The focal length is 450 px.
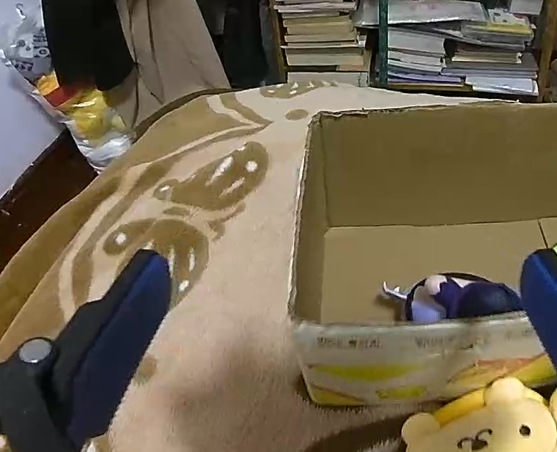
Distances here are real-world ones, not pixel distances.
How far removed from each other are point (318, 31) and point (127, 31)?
45.5 cm

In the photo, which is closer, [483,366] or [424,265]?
[483,366]

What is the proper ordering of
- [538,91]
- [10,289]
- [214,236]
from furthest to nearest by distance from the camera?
1. [538,91]
2. [10,289]
3. [214,236]

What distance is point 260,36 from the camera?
3.541 ft

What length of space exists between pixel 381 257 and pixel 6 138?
1.061 m

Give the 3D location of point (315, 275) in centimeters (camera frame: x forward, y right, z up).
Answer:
(27.4, 2.2, -3.1)

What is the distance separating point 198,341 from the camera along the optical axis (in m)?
0.309

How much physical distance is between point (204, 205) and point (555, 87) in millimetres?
1001

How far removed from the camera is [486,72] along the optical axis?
0.997 meters

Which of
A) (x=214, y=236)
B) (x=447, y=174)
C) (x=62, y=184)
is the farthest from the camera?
(x=62, y=184)

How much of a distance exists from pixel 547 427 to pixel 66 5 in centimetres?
100.9

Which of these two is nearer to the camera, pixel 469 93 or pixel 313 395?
pixel 313 395

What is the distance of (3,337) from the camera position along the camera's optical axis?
1.155 feet

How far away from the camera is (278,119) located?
48.6cm

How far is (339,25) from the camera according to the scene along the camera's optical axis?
967mm

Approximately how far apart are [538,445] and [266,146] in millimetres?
361

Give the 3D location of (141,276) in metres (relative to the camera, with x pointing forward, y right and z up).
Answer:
(0.101, -0.032, -0.012)

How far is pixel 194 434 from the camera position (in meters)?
0.261

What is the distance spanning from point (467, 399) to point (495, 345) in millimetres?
59

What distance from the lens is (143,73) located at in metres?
1.024

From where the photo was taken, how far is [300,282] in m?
0.207

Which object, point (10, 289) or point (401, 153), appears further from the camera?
point (10, 289)

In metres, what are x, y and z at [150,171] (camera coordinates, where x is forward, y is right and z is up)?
(0.469, -0.137, 0.054)
